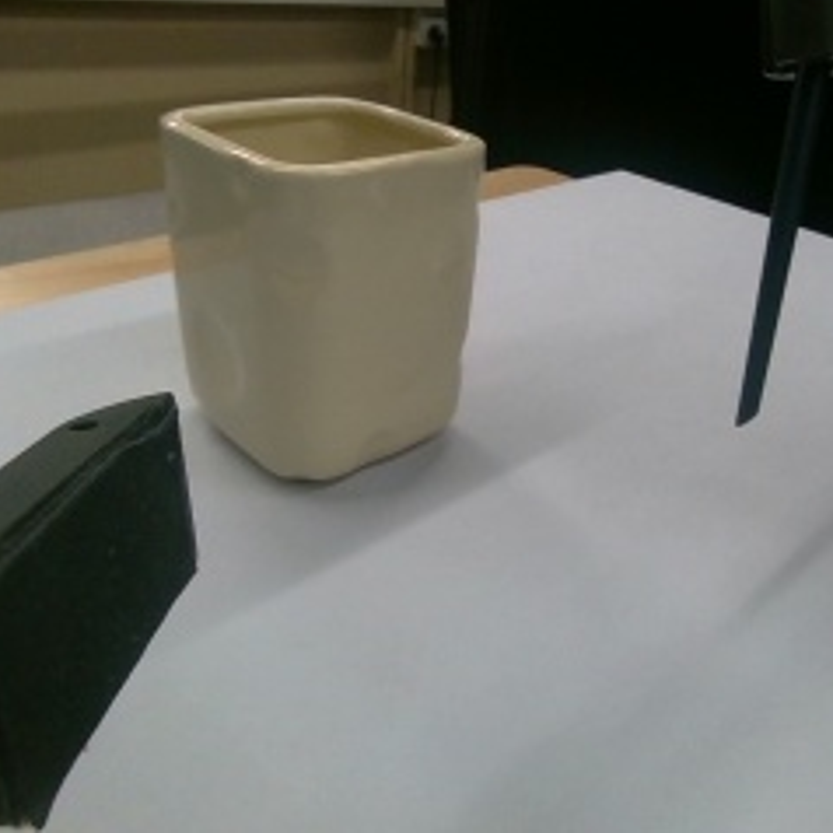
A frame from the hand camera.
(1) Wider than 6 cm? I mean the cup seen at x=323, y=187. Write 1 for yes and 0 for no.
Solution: 1
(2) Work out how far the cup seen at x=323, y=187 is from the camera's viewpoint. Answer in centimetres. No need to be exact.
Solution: Roughly 20 cm.
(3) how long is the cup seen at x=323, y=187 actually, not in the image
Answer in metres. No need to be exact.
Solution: Maybe 0.13 m.
